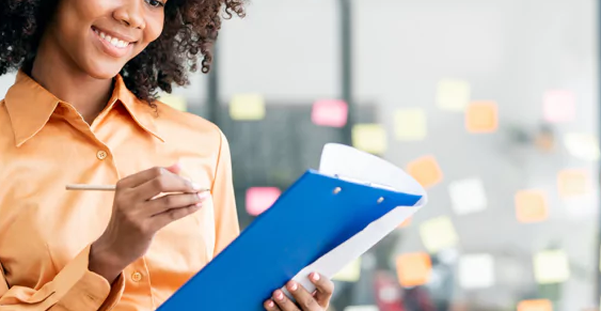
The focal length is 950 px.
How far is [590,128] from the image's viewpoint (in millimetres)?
4271

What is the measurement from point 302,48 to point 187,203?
3.16 meters

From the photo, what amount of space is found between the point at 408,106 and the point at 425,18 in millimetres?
406

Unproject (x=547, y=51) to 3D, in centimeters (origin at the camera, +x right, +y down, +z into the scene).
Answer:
(112, -47, 429)

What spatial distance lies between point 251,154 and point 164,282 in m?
2.80

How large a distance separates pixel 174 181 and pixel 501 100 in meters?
3.31

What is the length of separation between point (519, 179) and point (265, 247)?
3248mm

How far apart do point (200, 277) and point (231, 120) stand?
3.10 metres

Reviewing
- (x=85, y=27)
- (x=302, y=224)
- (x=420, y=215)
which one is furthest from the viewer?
(x=420, y=215)

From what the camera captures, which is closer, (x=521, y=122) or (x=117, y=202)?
(x=117, y=202)

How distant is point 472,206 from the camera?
4237 millimetres

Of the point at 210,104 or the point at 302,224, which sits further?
the point at 210,104

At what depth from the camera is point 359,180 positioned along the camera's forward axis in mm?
1230

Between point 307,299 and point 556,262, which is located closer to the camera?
point 307,299

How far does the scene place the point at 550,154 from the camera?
4.26 metres

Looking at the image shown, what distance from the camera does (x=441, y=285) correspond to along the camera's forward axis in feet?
13.8

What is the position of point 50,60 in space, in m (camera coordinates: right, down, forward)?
(-0.39, -0.15, 1.51)

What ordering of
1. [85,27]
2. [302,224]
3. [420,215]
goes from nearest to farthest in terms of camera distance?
1. [302,224]
2. [85,27]
3. [420,215]

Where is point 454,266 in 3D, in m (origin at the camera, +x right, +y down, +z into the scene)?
(0.68, 0.49, 4.22)

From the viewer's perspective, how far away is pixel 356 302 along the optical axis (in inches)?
165

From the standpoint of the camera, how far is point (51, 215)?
1361 mm

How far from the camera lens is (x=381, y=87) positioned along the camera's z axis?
4.26 meters

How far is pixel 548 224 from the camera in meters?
4.25
